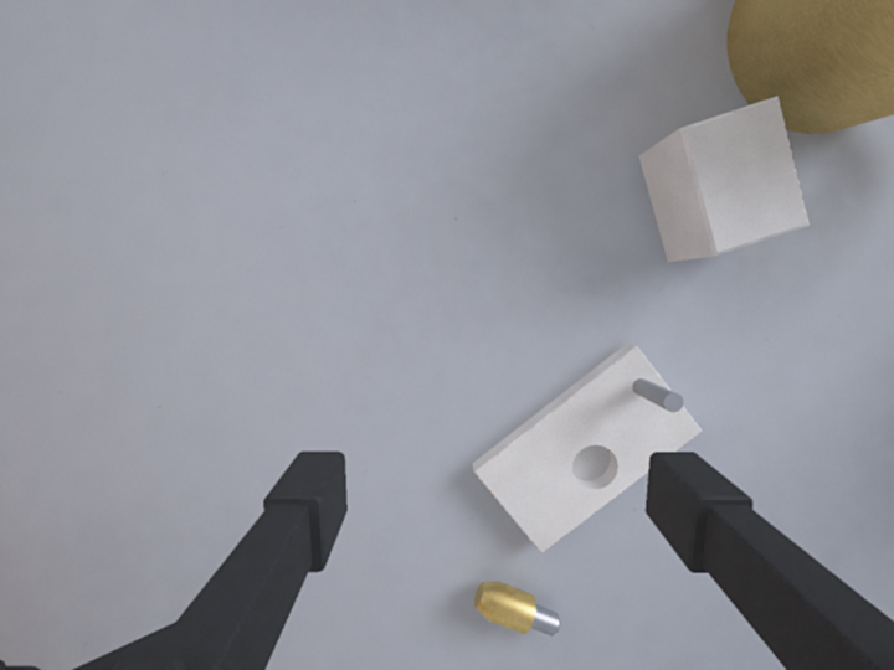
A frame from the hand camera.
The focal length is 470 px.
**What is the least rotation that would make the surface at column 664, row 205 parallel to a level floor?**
~90 degrees

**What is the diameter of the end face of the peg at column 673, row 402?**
~0.3 inches

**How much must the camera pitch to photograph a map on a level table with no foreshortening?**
~6 degrees

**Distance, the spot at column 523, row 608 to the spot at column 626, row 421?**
~3.6 inches

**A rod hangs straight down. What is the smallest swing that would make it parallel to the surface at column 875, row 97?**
~4 degrees

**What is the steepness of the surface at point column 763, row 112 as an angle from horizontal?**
~1 degree

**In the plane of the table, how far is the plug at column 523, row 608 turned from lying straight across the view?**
~23 degrees

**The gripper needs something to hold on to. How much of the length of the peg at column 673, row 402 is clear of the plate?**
~1.1 inches

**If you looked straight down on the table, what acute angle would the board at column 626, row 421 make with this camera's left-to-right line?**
~39 degrees

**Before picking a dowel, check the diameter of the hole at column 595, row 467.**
~0.8 inches

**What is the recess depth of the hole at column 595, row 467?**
~0.4 inches

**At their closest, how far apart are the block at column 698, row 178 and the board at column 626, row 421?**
~1.5 inches

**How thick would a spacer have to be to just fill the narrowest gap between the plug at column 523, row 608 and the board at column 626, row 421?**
~0.8 inches

